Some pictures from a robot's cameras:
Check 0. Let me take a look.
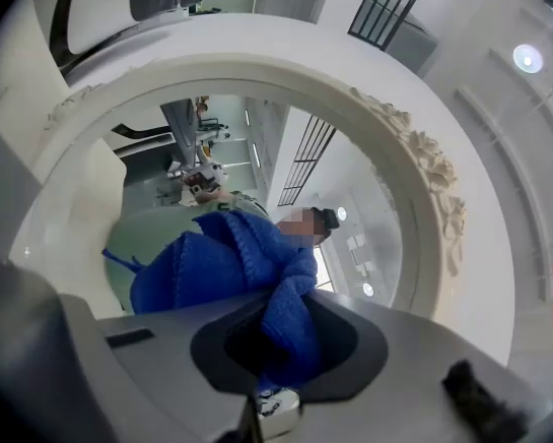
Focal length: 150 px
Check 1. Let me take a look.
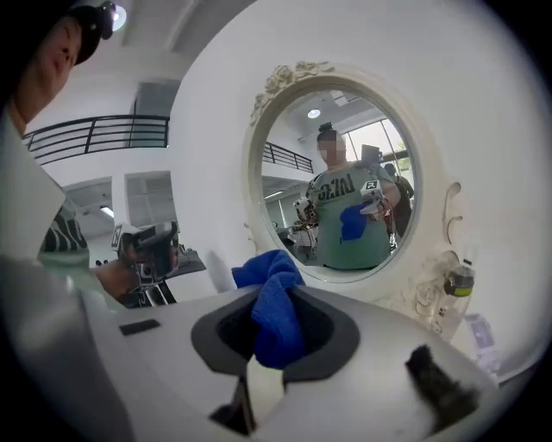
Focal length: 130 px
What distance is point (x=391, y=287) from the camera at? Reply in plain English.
The distance from the camera to point (x=391, y=287) comes out to 0.22 meters.
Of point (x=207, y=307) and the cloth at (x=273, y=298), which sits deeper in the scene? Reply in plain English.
Checking point (x=207, y=307) against the cloth at (x=273, y=298), the farther from the camera turns out to be the cloth at (x=273, y=298).
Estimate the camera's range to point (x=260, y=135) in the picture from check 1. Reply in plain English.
Point (x=260, y=135) in the picture from check 1 sits 0.40 meters from the camera.
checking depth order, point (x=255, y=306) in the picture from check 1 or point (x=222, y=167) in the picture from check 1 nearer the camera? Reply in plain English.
Comparing point (x=255, y=306) in the picture from check 1 with point (x=222, y=167) in the picture from check 1, the nearer to the camera is point (x=255, y=306) in the picture from check 1.
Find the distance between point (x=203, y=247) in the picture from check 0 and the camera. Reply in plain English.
The camera sees point (x=203, y=247) in the picture from check 0 at a depth of 0.10 meters.
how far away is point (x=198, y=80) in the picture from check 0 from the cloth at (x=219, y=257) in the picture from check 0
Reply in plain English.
The cloth at (x=219, y=257) in the picture from check 0 and point (x=198, y=80) in the picture from check 0 sit about 0.28 meters from each other.
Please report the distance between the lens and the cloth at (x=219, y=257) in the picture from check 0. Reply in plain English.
The camera is separated from the cloth at (x=219, y=257) in the picture from check 0 by 0.10 meters.
